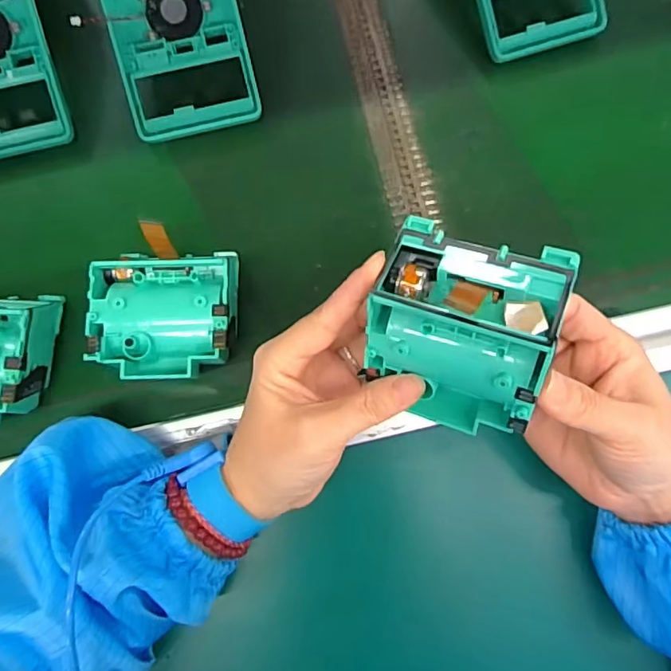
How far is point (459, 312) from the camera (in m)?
0.208
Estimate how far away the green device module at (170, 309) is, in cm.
29.9
